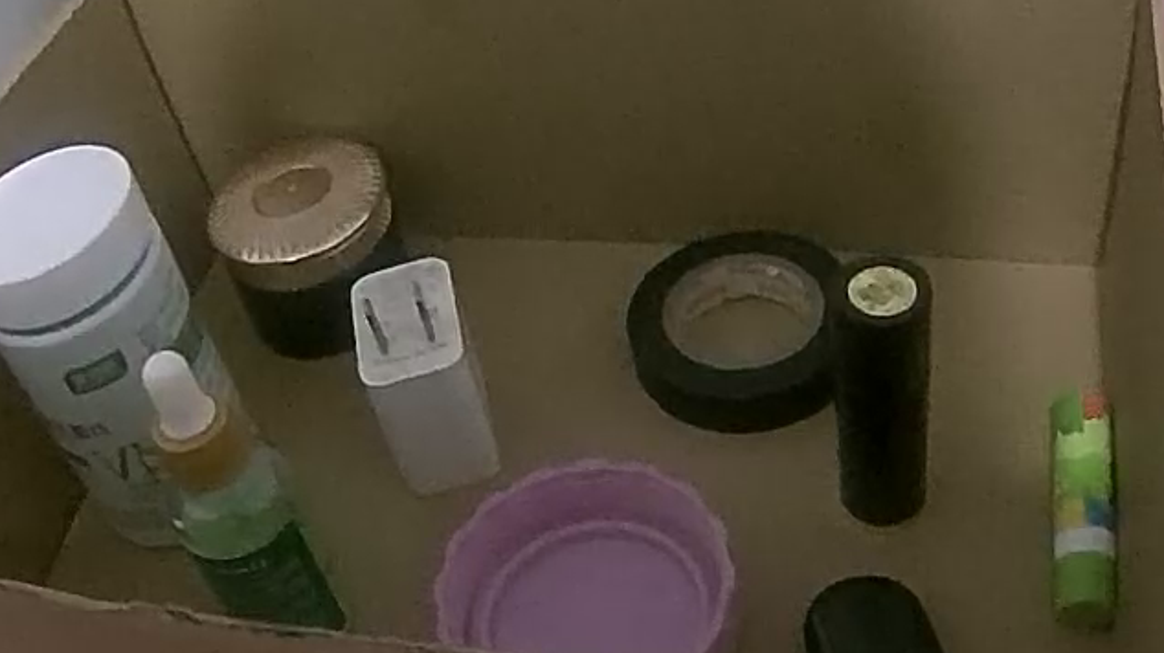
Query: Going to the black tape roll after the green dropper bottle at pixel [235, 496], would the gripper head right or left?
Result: Right.
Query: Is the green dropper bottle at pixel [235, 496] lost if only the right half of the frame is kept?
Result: Yes.
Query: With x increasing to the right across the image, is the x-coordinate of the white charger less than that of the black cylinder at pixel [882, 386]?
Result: Yes.
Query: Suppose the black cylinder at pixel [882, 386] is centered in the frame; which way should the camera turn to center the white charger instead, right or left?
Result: Left.
